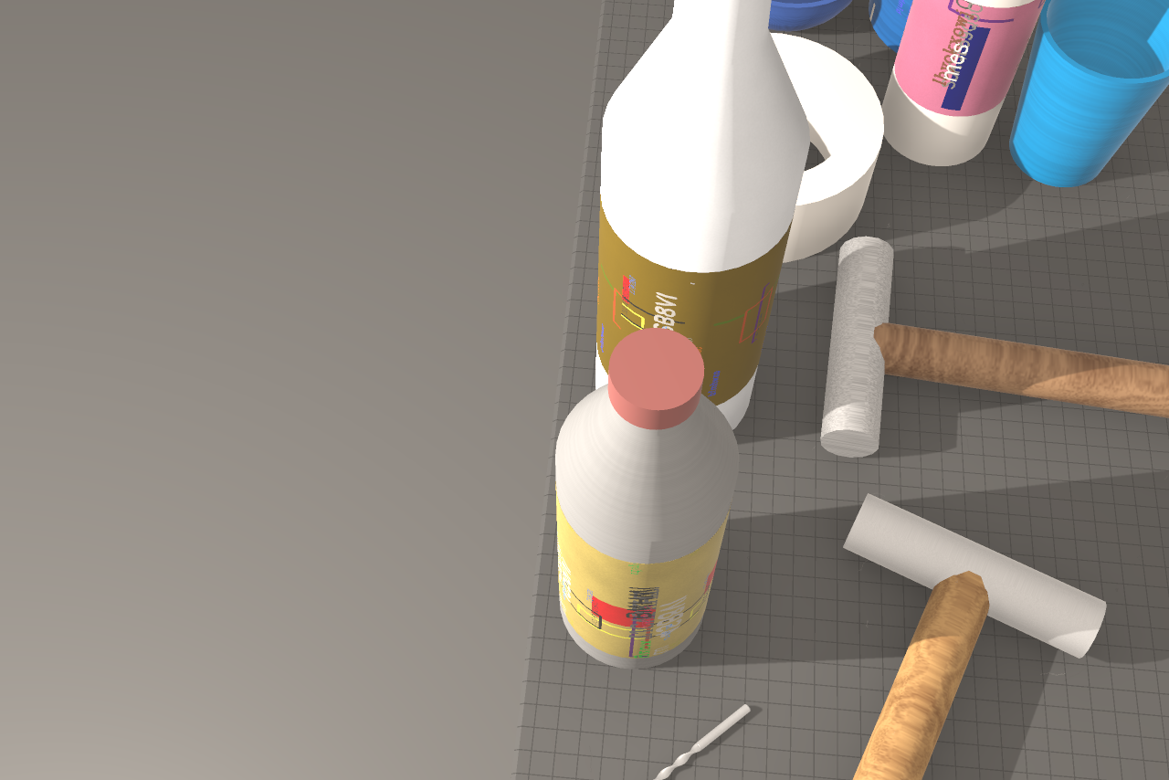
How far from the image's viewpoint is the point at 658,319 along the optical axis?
53.3 centimetres

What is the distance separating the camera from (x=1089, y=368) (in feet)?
2.050

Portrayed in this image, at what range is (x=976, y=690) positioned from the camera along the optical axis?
575mm

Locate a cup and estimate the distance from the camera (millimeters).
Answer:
(1080, 100), 644 millimeters

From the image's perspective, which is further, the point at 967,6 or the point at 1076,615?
the point at 967,6

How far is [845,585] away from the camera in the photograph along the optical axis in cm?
59.8

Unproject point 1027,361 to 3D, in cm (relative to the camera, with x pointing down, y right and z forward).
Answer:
(-1.4, 20.9, 62.7)

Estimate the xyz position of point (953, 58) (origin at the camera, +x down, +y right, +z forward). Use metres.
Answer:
(-0.161, 0.179, 0.649)

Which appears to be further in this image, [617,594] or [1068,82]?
[1068,82]

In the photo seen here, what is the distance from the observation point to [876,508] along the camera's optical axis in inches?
23.15

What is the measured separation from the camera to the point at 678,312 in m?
0.525

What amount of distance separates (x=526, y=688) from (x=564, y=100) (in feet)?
4.228

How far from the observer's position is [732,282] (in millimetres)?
509

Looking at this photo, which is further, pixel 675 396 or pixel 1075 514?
pixel 1075 514

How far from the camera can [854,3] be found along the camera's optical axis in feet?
2.541

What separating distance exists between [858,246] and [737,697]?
23.2cm

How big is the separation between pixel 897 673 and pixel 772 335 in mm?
177

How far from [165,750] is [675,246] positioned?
104.7 centimetres
